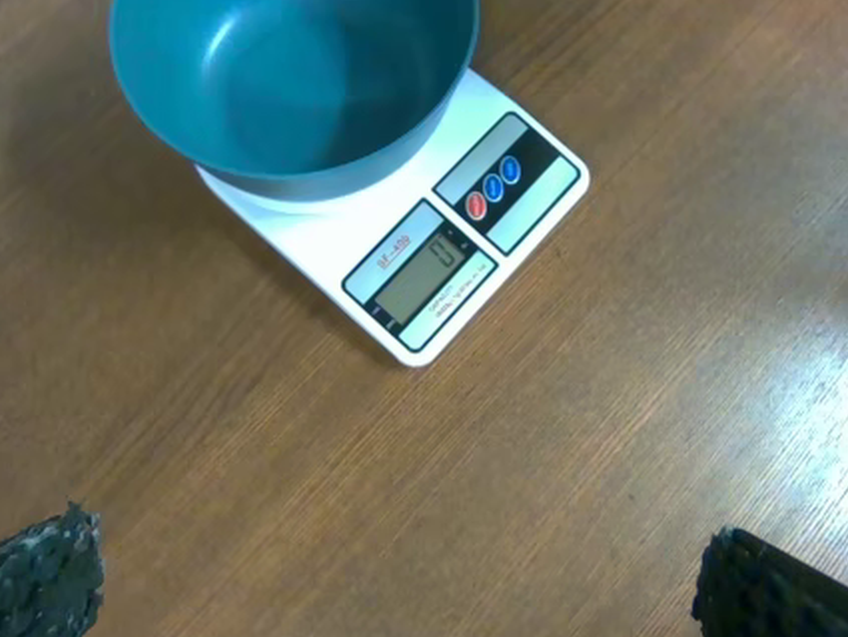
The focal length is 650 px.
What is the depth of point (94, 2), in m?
0.421
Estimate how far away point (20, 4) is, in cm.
42.2
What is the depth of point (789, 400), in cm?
34.6
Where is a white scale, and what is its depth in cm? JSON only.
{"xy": [412, 246], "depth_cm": 35.0}
